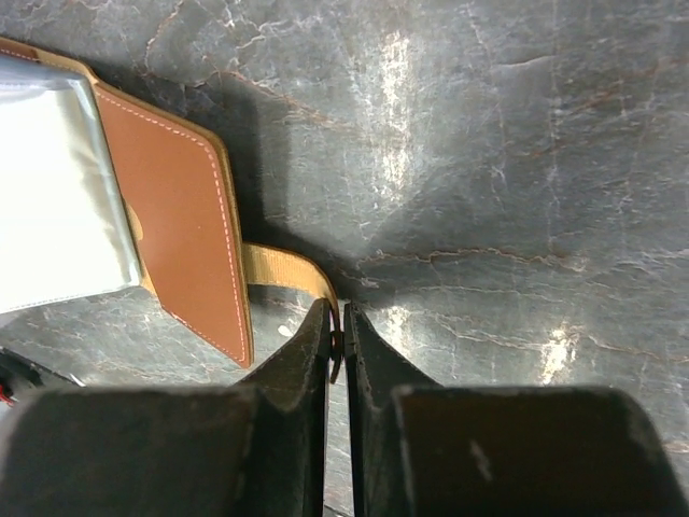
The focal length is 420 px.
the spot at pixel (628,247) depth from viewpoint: 10 centimeters.
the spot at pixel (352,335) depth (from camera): 11 centimeters.
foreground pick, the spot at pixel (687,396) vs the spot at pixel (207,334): The spot at pixel (687,396).
